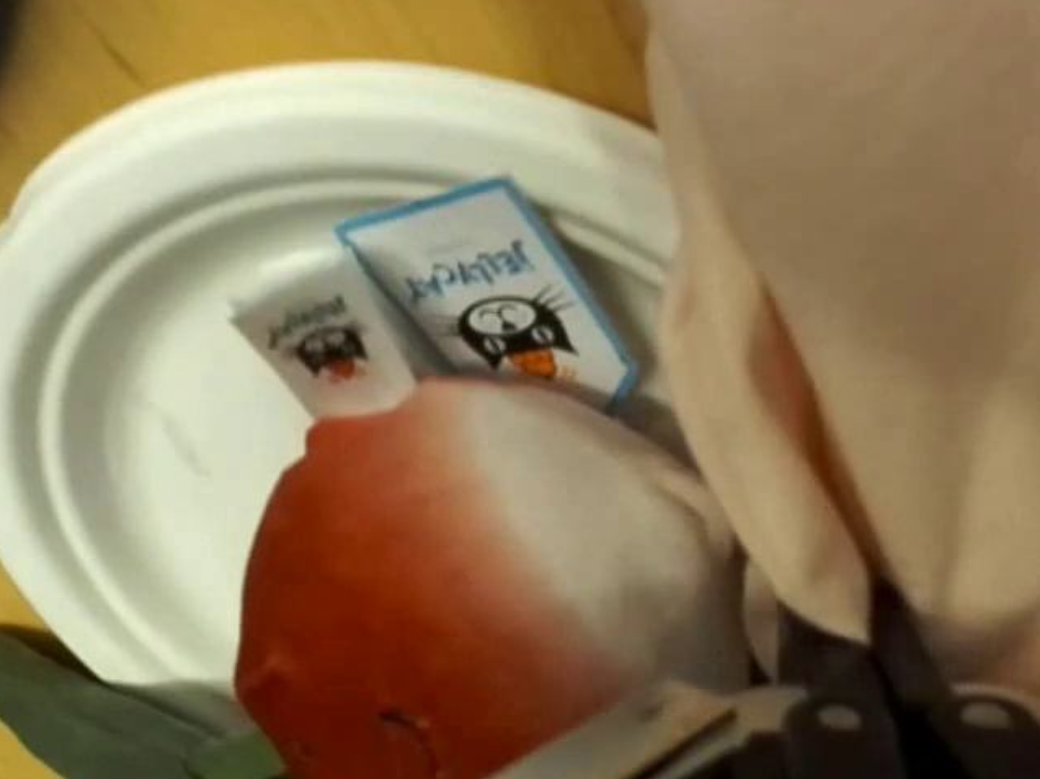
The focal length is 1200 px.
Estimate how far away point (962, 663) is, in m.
0.160
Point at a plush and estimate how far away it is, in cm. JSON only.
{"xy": [451, 595], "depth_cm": 15.2}
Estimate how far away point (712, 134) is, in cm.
13.8
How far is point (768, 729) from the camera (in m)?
0.129
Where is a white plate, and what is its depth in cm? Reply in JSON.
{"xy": [75, 368], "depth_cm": 19.3}
